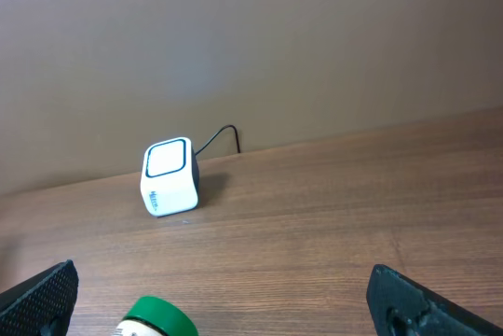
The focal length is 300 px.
Aiming the end effector at the green cap @ (154, 311) requires, in the camera image, a move down.
